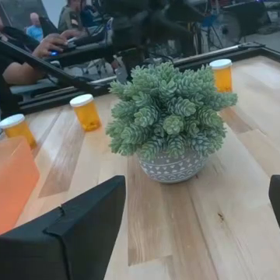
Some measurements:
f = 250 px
Operator: How far does the TCP still need to travel forward to reach the level of the plant located at (169, 117)?
Robot: 15.9 centimeters
Operator: Q: lateral offset of the plant located at (169, 117) from the end effector's fingertips.
Robot: 1.5 centimeters left
